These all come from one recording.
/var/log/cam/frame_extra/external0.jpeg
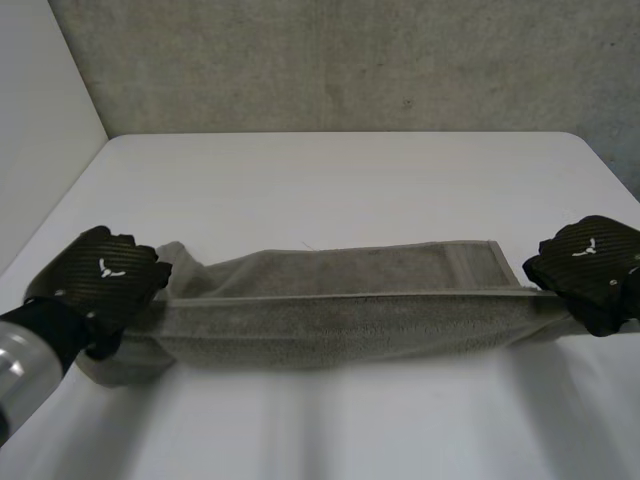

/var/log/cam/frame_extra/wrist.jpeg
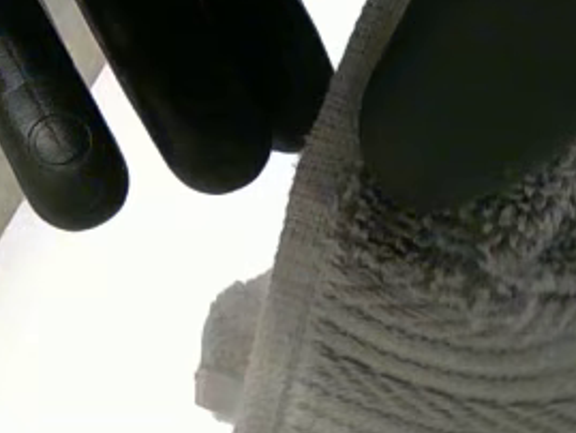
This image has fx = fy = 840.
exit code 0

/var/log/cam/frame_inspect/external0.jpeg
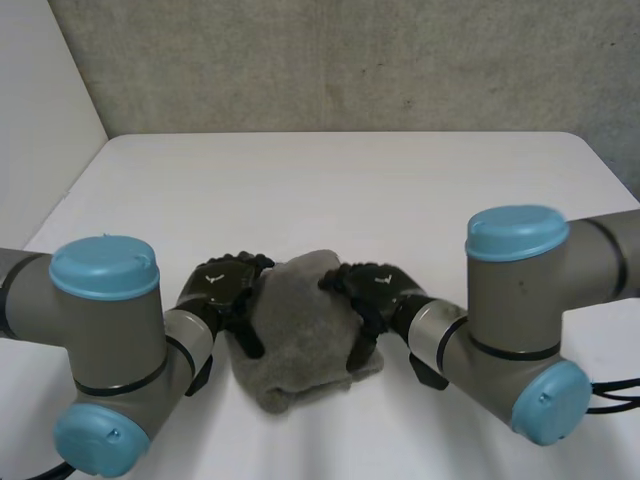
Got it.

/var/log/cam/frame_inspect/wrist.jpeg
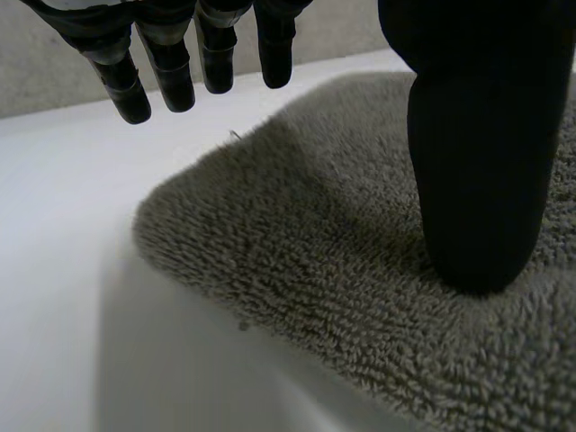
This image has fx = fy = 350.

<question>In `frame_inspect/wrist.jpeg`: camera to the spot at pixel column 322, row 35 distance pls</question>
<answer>73.2 centimeters.</answer>
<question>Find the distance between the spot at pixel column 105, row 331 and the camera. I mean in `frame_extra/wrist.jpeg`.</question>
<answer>55.3 centimeters.</answer>
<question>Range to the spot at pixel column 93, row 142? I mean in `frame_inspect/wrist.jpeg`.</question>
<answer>50.2 centimeters.</answer>
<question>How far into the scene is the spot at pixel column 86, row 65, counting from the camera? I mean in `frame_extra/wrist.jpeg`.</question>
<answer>78.8 centimeters.</answer>
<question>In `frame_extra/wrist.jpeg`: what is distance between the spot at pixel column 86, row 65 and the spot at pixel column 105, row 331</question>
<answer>32.7 centimeters.</answer>
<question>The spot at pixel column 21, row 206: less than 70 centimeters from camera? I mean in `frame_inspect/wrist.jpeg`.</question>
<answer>Yep.</answer>
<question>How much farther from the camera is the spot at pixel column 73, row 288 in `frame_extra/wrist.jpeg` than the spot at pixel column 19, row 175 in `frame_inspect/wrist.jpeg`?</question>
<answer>18.2 centimeters.</answer>
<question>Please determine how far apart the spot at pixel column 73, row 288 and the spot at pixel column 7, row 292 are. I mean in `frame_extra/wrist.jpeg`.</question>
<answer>11.4 centimeters.</answer>
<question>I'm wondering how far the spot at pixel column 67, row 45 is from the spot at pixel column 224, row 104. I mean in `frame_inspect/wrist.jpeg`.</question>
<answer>26.4 centimeters.</answer>
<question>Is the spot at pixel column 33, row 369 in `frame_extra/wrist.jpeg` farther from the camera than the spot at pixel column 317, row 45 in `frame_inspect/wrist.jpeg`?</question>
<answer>Nope.</answer>
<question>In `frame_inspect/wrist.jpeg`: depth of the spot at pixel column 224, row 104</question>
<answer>58.6 centimeters.</answer>
